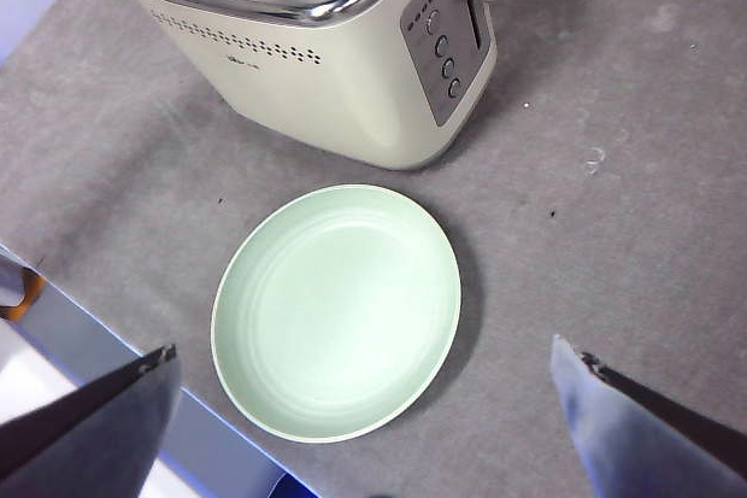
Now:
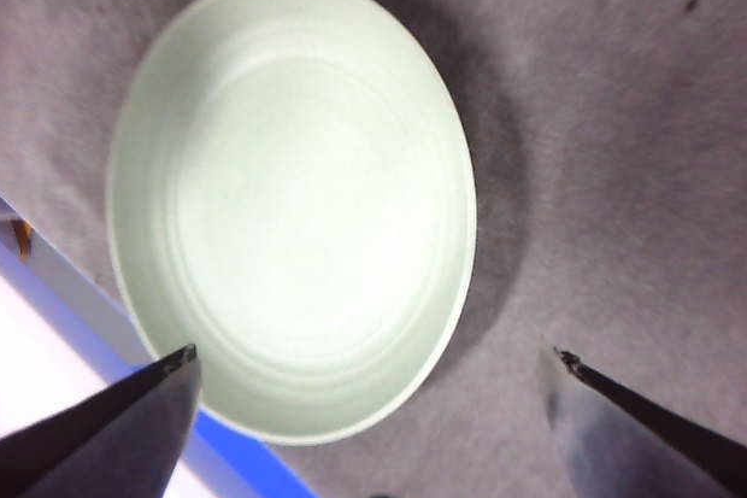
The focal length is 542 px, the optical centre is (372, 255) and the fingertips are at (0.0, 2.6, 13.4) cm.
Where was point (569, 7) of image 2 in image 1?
[499, 213]
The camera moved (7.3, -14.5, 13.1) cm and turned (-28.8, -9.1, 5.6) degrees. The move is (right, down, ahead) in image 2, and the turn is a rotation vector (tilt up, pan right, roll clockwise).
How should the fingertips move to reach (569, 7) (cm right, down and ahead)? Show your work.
In image 1: (499, 213)
Lens distortion: small
Corrected for the turn = (499, 213) rotated by (28.8, 9.1, -5.6) degrees = (611, -135)
Shift in y = -135 - 7 = -142 px
Pixels from centre = -135 - 255 = -390 px
Depth = (focal length × move down - pixels from centre × move ahead) / shift = (542 × (-14.5) - (-390) × 13.1) / (-142) = (-7859 - (-5109)) / (-142) = -2750 / (-142) = 19.4 cm
Right of the camera = (x - centre x) × depth / focal length = (569 - 372) × 19.4 / 542 = 7.1 cm
Down from the camera = (y - centre y) × depth / focal length = (7 - 255) × 19.4 / 542 = -8.9 cm
From the fingertips = (right, down, depth) - fingertips = (7.1, -8.9, 19.4) - (0.0, 2.6, 13.4) = (7.1, -11.5, 6.0) cm
Between the fingers? no
